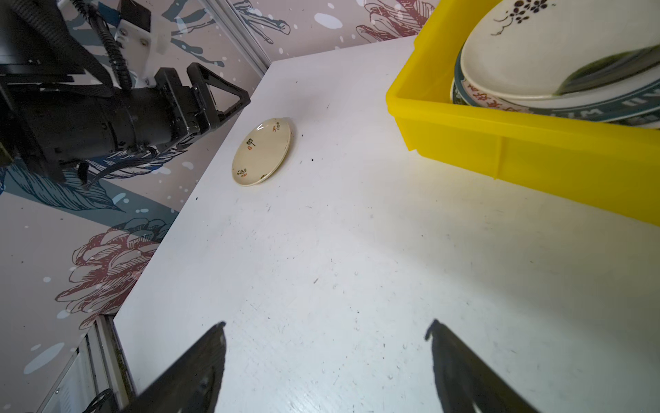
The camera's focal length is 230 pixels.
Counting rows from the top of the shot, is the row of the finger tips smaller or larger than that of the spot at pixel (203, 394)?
Smaller
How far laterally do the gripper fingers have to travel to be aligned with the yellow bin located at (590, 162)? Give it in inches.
7 inches right
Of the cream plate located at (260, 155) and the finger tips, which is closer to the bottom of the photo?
The finger tips
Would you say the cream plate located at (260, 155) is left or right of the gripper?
Left
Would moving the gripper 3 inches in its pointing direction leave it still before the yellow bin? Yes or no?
Yes
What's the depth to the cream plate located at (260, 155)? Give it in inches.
Approx. 19 inches
